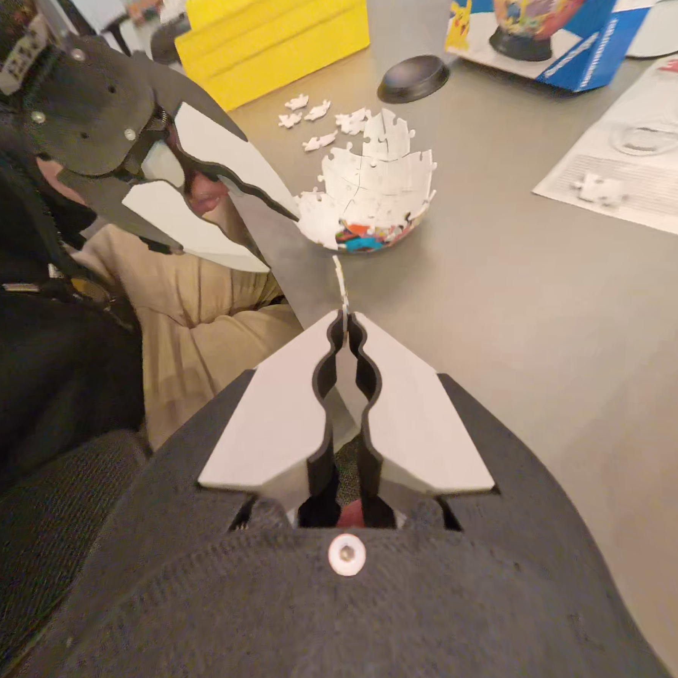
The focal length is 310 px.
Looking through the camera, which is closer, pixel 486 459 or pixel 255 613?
pixel 255 613

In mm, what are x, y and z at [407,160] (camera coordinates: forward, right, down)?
(268, 60, -155)

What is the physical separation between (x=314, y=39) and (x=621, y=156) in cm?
46.0

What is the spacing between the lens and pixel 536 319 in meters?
0.204

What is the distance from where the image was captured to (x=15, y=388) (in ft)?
0.619

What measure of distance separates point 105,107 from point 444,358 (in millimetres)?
252

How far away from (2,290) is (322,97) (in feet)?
1.475

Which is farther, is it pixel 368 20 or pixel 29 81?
pixel 368 20

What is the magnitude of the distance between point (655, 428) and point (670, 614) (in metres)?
0.081

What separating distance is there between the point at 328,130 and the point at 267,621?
47.6 cm

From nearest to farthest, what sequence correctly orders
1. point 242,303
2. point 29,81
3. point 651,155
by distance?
point 29,81
point 651,155
point 242,303

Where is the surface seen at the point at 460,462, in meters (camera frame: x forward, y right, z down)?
(0.068, 0.028, 0.028)

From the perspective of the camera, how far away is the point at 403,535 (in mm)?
51

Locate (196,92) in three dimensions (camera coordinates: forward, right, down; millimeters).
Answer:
(194, -87, -151)

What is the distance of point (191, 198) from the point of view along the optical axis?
0.809ft

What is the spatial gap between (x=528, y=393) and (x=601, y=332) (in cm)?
6.1

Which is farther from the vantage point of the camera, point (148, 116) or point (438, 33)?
point (438, 33)

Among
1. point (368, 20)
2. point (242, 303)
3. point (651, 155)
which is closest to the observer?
point (651, 155)

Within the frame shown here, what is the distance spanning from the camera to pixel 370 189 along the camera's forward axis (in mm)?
278

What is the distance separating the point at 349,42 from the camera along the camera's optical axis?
1.583ft

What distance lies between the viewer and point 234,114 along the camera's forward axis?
1.691 feet

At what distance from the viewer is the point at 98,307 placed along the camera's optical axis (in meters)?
0.269

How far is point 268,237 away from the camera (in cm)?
33.3
